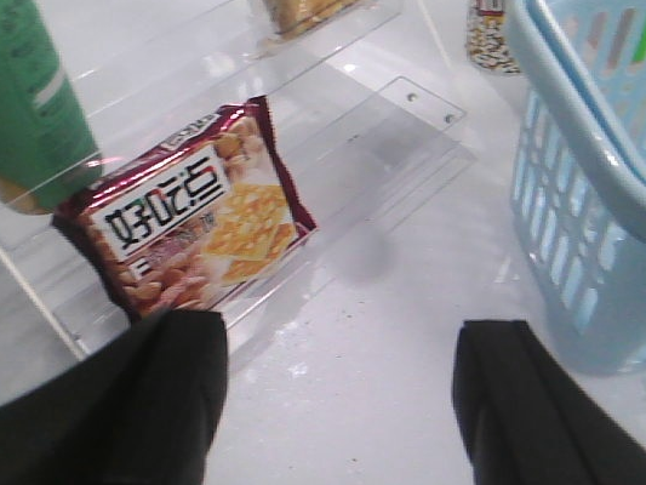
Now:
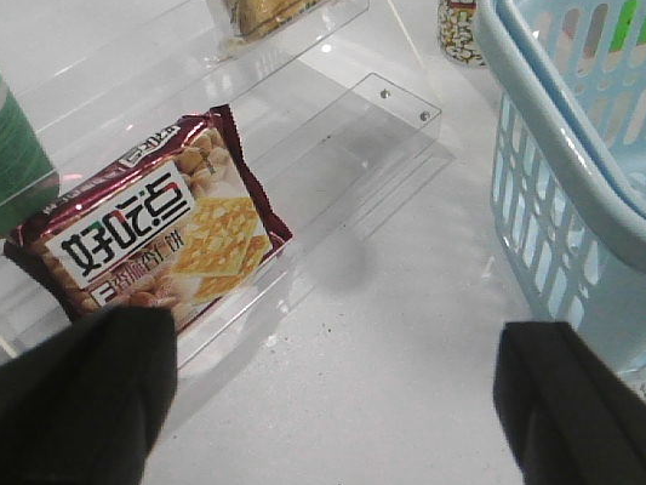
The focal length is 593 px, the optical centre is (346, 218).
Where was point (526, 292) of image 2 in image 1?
[541, 285]
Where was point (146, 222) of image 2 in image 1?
[183, 202]
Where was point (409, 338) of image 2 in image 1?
[427, 328]
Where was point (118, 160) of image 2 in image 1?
[160, 144]
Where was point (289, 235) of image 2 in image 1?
[313, 226]
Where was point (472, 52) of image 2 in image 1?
[498, 60]
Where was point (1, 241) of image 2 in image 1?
[49, 215]
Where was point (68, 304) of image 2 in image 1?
[106, 277]
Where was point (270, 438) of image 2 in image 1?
[291, 415]
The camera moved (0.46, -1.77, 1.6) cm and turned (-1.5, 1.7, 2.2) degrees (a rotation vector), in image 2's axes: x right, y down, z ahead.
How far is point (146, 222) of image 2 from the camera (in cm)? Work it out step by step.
Match in image 1: (183, 202)
Lens distortion: small
Corrected for the turn = (183, 202) rotated by (1.5, -1.7, -2.2) degrees = (163, 193)
Disparity in y = 193 - 222 = -29 px
Pixels from centre = 193 - 218 = -25 px
Depth = (focal length * move down - pixels from centre * move ahead) / disparity = (593 * (-1.77) - (-25) * 1.6) / (-29) = (-1049.61 - (-40)) / (-29) = -1009.61 / (-29) = 34.8 cm
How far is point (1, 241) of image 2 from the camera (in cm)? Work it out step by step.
Match in image 1: (49, 215)
Lens distortion: small
Corrected for the turn = (49, 215) rotated by (1.5, -1.7, -2.2) degrees = (26, 211)
Disparity in y = 211 - 241 = -30 px
Pixels from centre = 211 - 218 = -7 px
Depth = (focal length * move down - pixels from centre * move ahead) / disparity = (593 * (-1.77) - (-7) * 1.6) / (-30) = (-1049.61 - (-11.2)) / (-30) = -1038.41 / (-30) = 34.6 cm
